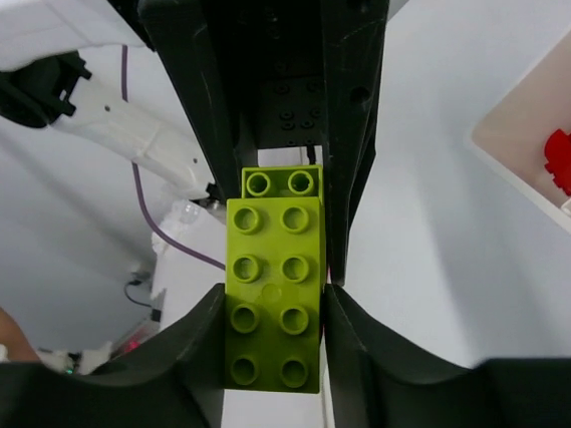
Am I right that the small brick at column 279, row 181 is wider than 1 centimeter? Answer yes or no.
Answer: yes
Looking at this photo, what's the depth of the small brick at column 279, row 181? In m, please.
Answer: 0.148 meters
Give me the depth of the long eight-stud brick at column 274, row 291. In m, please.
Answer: 0.129 meters
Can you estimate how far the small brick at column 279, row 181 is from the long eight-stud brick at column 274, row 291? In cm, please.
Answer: 4.2 centimeters
